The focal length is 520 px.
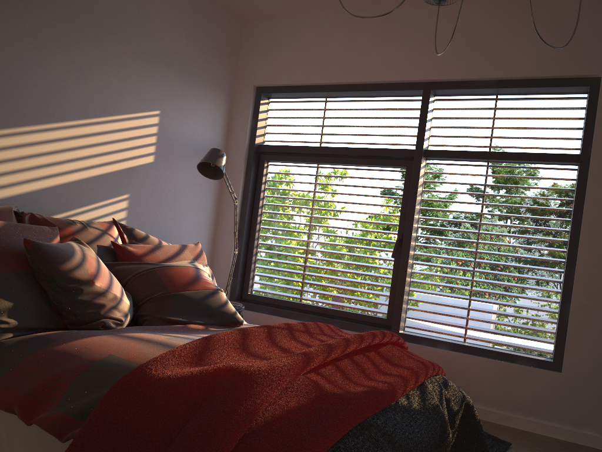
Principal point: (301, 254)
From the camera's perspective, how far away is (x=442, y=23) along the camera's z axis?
381 cm

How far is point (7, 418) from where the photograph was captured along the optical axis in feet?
6.32

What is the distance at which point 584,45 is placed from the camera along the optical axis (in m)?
3.39

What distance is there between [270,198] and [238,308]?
3.57 ft

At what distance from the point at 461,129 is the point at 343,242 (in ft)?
4.10

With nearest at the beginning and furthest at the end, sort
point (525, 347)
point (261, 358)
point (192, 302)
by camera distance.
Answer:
1. point (261, 358)
2. point (192, 302)
3. point (525, 347)

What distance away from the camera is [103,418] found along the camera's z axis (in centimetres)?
152

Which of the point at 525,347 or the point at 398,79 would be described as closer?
the point at 525,347

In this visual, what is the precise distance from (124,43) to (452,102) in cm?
237

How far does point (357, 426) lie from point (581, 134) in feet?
9.44

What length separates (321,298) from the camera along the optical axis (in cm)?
432

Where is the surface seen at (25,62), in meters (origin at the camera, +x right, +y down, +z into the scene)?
(-1.51, -1.05, 2.85)

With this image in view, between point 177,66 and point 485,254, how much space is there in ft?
8.78

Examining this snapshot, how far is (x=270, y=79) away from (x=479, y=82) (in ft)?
5.61

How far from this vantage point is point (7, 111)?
280 centimetres

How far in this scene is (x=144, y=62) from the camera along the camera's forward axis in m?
3.62

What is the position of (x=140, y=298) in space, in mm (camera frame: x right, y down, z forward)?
(-834, 228, 2699)

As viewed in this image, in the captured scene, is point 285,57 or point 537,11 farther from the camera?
point 285,57

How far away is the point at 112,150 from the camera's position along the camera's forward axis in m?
3.46

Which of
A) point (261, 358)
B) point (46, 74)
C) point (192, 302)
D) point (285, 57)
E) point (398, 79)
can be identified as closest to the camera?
point (261, 358)

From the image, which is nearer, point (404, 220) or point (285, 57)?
point (404, 220)

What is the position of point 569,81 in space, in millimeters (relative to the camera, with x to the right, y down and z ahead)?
(1788, -1150, 3461)

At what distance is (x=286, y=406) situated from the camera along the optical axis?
1.58 m
